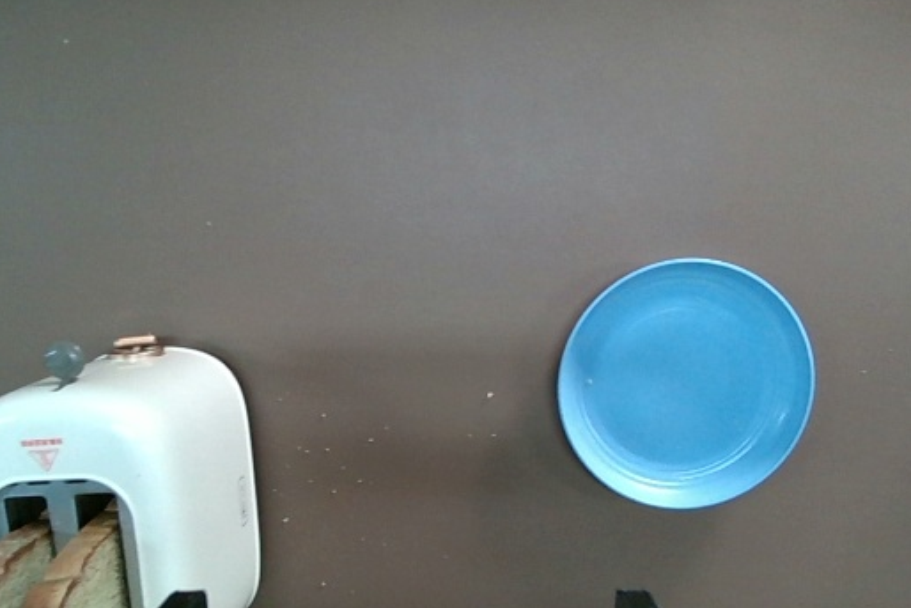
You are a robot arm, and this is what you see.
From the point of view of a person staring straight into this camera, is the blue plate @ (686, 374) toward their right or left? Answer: Left
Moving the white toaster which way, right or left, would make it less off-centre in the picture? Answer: Right
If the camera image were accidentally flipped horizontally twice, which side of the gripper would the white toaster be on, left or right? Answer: Left
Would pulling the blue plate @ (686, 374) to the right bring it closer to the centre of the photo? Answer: No
